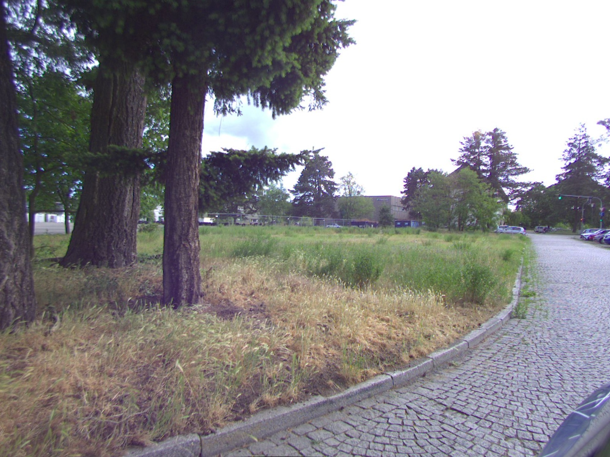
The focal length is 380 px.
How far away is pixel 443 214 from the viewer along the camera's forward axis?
60864 mm

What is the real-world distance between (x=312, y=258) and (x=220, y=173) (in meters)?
4.44

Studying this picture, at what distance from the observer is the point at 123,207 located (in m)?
6.27

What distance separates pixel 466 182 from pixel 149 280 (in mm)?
60957

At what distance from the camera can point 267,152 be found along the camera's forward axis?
16.9 ft

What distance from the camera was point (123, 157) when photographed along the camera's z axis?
5129 millimetres

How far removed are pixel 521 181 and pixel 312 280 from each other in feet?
278

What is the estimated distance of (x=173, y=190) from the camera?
4485mm

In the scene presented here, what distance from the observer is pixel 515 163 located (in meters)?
76.5

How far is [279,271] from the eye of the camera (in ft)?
29.7

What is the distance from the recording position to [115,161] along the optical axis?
16.5 feet

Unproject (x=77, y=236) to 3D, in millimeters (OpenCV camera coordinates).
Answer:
(-3766, 129, 6016)

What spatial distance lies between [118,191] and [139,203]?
0.57 meters

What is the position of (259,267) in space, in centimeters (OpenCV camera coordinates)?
(-108, 88, 894)

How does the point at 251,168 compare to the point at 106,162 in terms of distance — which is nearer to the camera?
the point at 106,162

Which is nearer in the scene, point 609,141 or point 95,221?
point 95,221

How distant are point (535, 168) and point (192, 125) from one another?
86125mm

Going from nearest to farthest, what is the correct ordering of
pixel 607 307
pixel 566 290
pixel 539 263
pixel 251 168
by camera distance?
1. pixel 251 168
2. pixel 607 307
3. pixel 566 290
4. pixel 539 263

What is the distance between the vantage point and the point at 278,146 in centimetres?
537

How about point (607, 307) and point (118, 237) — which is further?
point (607, 307)

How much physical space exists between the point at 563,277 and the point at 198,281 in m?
11.0

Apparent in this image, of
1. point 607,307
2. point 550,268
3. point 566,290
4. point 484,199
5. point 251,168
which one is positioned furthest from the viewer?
point 484,199

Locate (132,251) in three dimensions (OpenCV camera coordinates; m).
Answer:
(-3.06, 0.40, 6.53)
